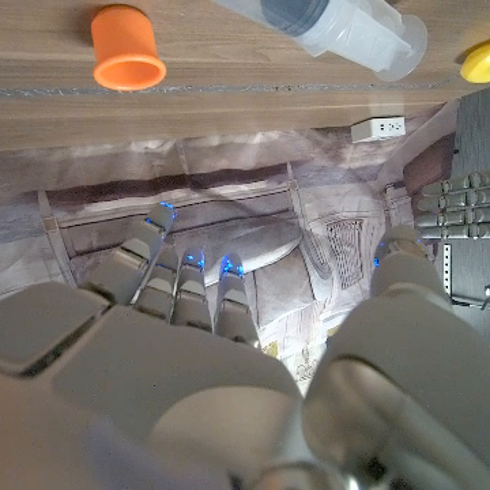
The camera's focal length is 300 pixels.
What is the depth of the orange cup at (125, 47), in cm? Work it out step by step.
Real size: about 4.7 cm
Edge pixels: (94, 50), (155, 46)
Size in the image = sqrt((155 - 94)^2 + (50 - 46)^2) = 61 px
Depth = focal length * real size / size in the image = 300 * 4.7 / 61 = 23.1 cm
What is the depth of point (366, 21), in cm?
22.7
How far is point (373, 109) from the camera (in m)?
0.755
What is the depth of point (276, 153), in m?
0.818
